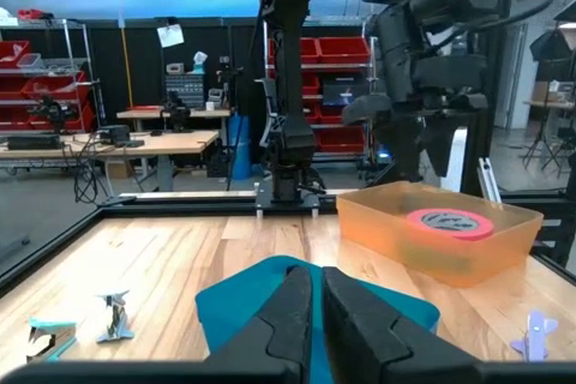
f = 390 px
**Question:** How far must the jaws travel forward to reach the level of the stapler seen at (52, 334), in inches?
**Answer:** About 9.6 inches

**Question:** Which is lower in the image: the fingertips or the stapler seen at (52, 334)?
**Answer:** The stapler seen at (52, 334)

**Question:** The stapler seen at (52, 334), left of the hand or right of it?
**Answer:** Left

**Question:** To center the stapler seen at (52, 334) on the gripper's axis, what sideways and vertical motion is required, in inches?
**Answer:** Left 10.0 inches, down 7.7 inches

